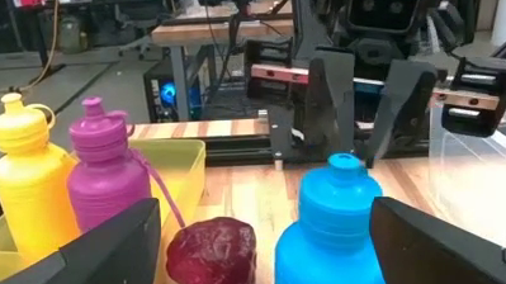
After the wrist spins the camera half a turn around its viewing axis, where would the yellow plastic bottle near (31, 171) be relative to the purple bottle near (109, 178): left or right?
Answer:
right
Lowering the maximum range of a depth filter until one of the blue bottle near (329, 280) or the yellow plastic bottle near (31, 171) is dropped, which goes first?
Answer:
the yellow plastic bottle
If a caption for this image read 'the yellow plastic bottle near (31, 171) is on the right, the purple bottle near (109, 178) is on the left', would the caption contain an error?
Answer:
yes
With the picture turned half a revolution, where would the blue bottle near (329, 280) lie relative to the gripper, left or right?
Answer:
left
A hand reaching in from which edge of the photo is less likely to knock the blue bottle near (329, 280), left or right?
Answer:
left
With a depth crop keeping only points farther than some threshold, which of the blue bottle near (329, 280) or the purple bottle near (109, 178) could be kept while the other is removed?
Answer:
the purple bottle
